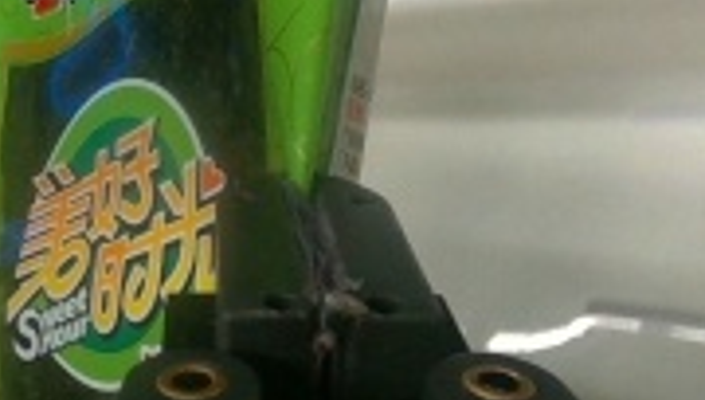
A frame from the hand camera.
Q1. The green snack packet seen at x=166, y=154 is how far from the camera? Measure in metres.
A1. About 0.142 metres from the camera.

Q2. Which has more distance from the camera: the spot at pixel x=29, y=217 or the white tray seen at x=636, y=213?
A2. The white tray seen at x=636, y=213, by depth.

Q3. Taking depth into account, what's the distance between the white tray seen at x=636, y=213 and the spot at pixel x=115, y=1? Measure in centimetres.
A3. I'd say 13.6 centimetres.

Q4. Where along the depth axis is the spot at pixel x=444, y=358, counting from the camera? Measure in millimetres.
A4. 80 millimetres.

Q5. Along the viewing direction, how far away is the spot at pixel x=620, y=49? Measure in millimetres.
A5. Roughly 230 millimetres.

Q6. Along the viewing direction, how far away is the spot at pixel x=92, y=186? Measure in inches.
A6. The spot at pixel x=92, y=186 sits about 6.2 inches away.

